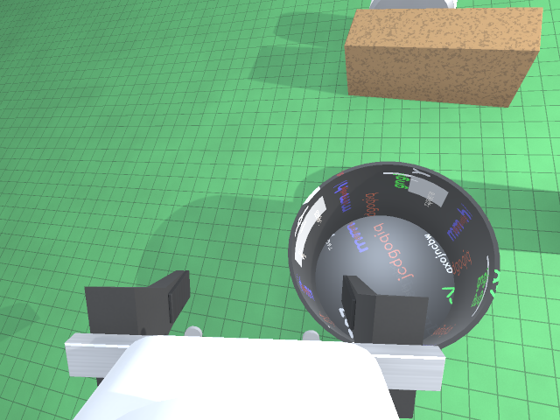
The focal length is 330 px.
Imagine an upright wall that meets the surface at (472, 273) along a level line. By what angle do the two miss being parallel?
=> 2°
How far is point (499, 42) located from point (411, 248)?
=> 18.6 cm
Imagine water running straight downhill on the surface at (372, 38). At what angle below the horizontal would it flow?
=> 0°
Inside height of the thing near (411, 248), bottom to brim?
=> 8.6 cm
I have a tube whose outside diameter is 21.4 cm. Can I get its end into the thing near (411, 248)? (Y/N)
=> N
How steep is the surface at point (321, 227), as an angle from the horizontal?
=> 87°
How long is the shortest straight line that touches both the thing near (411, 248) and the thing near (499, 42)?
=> 13.1 cm
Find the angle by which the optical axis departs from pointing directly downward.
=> 28°
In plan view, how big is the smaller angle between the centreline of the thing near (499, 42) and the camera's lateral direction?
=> 19°
